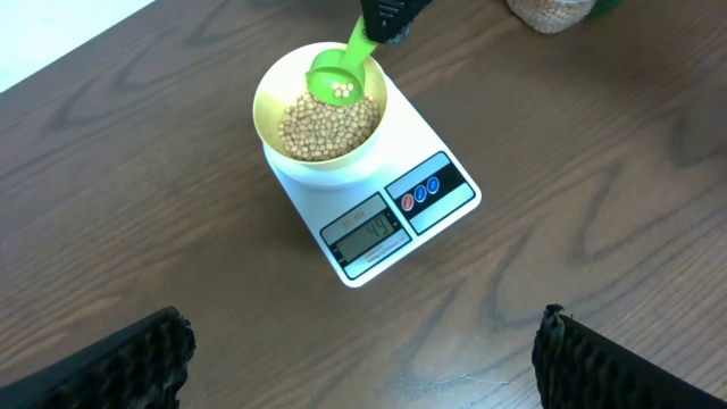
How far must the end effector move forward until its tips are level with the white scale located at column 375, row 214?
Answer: 23.1 cm
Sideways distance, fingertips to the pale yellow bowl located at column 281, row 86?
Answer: 8.0 cm left
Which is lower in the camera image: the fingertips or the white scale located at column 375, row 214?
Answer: the fingertips
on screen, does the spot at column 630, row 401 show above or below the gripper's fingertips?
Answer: below
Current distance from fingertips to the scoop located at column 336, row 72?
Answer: 21.8 cm
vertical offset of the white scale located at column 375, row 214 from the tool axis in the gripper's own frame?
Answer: 8.5 cm down
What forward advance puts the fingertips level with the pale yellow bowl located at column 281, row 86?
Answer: 28.6 cm
